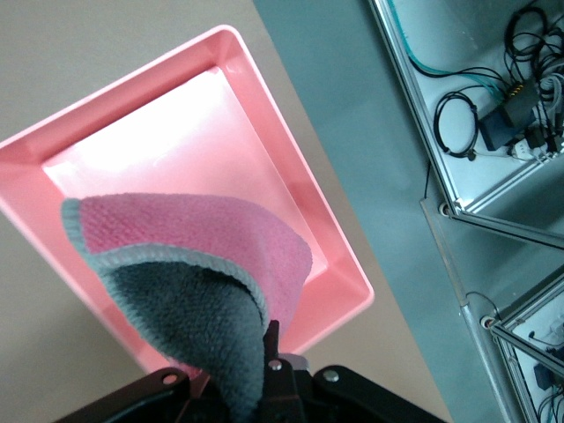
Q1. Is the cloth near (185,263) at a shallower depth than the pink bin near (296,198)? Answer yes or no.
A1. Yes

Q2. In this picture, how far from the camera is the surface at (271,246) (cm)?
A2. 17.6 centimeters

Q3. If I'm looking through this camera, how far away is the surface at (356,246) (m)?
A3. 0.483 meters

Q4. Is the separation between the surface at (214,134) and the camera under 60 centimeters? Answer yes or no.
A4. Yes

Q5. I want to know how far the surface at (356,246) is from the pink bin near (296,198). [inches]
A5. 4.7 inches

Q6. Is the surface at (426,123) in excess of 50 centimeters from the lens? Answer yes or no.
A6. Yes

